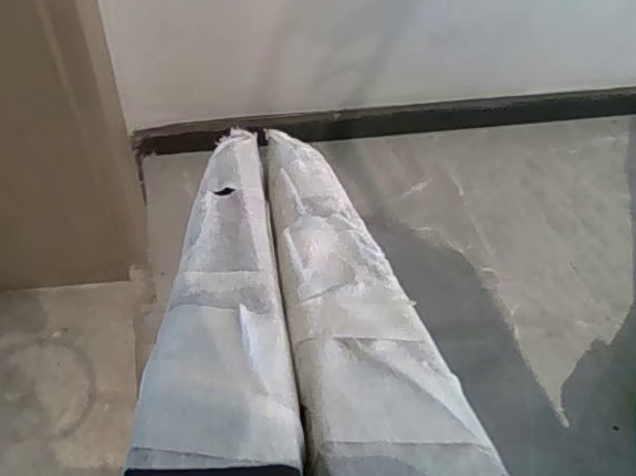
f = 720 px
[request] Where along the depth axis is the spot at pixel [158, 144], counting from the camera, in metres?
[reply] Roughly 0.788 metres from the viewpoint.
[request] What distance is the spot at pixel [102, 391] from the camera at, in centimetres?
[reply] Its depth is about 68.7 centimetres.
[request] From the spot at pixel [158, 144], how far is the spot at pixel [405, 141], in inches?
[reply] It's about 11.0 inches.
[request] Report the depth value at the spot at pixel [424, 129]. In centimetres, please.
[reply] It's roughly 84.9 centimetres from the lens.
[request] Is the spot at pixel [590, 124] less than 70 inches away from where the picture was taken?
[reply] yes
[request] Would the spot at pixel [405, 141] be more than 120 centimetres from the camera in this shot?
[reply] no
